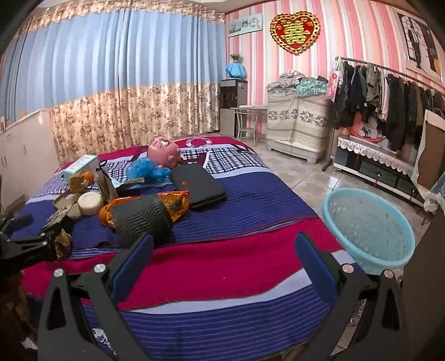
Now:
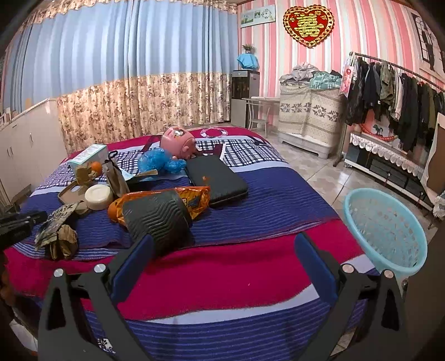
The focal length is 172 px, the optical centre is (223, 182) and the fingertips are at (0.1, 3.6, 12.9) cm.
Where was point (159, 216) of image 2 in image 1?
[143, 216]
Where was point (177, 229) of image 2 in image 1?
[158, 228]
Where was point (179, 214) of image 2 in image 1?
[160, 214]
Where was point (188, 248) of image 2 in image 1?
[169, 246]
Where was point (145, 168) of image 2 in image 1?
[132, 177]
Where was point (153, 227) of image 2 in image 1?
[137, 226]
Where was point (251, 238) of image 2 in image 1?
[228, 236]
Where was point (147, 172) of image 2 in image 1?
[134, 179]
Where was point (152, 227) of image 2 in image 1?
[136, 226]
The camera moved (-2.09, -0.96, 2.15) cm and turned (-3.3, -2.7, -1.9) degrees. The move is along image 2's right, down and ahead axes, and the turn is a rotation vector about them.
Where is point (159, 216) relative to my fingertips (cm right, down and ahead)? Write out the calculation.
Same point in image 1: (143, 216)
Lens distortion: too large to triangulate
Estimated depth ≈ 18.0 cm
Right of the camera ≈ -7.0 cm
Down from the camera ≈ 3.8 cm
From the fingertips = (right, down, depth) - fingertips = (-7.0, 3.8, 18.0) - (0.1, 3.6, 12.9) = (-7.1, 0.2, 5.1) cm
Between the fingers? no
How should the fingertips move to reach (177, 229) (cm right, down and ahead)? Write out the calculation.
Same point in image 1: (158, 228)
Lens distortion: too large to triangulate
Estimated depth ≈ 18.6 cm
Right of the camera ≈ -5.2 cm
Down from the camera ≈ 5.3 cm
From the fingertips = (right, down, depth) - fingertips = (-5.2, 5.3, 18.6) - (0.1, 3.6, 12.9) = (-5.3, 1.7, 5.7) cm
Between the fingers? no
